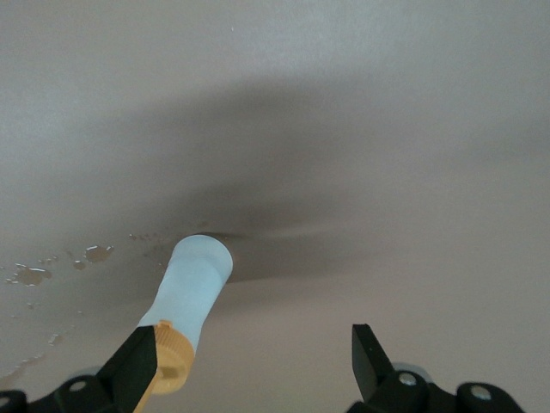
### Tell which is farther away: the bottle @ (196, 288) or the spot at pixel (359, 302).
spot at pixel (359, 302)

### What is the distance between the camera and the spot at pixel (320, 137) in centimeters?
33.4

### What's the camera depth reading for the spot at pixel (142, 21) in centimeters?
30.1

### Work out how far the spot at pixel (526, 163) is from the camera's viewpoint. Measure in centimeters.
33.5

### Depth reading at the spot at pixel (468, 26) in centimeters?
29.2

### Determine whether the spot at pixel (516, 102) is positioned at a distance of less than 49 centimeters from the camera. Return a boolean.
true

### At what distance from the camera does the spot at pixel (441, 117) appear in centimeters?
32.2

